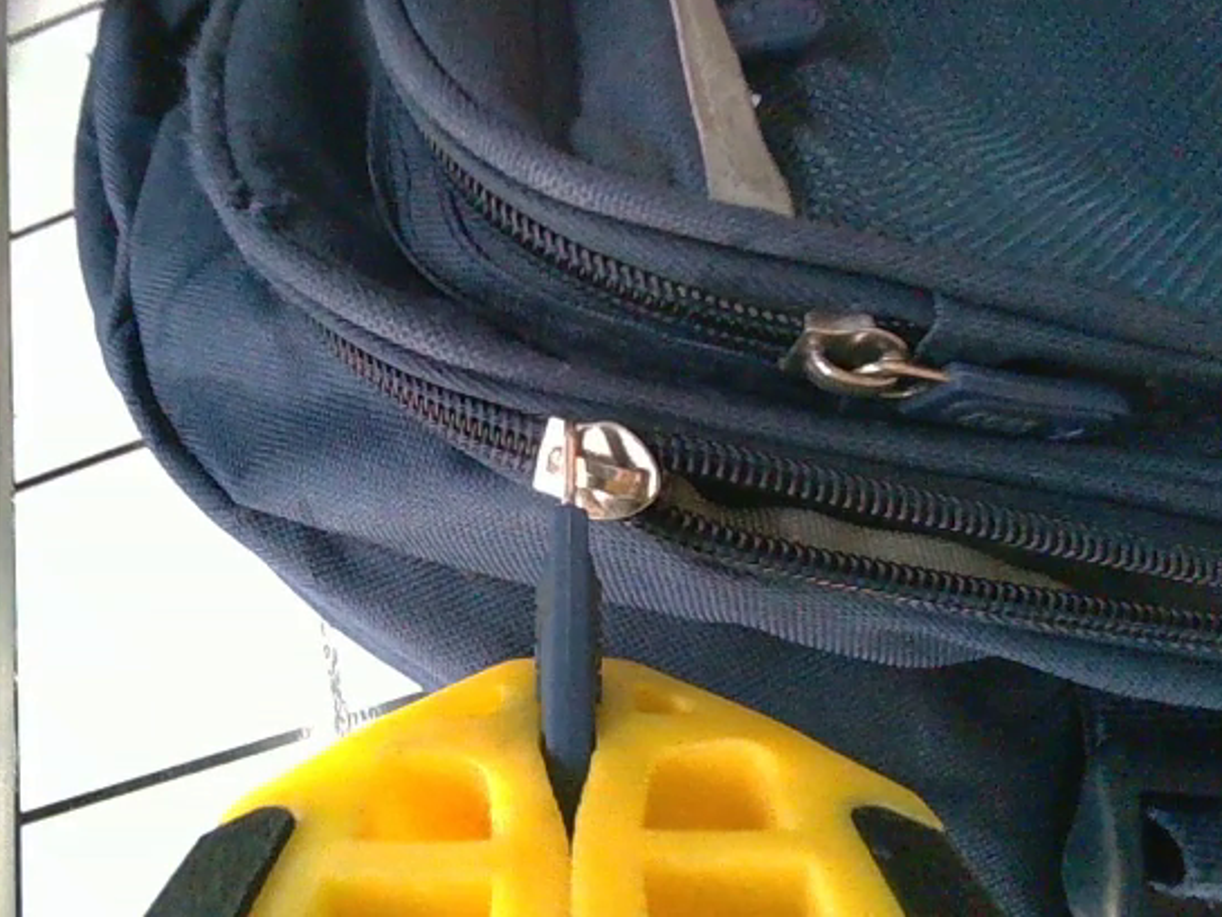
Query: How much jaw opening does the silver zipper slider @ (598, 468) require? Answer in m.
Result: 0.012 m
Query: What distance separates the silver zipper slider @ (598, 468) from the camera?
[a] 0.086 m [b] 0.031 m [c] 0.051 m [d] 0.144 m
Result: a
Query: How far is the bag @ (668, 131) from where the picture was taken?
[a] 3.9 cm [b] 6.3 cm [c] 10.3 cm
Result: c
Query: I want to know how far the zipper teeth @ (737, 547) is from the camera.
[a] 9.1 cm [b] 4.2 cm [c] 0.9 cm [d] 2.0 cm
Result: a
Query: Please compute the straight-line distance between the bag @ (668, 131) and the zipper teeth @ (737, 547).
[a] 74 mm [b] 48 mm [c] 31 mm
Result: b
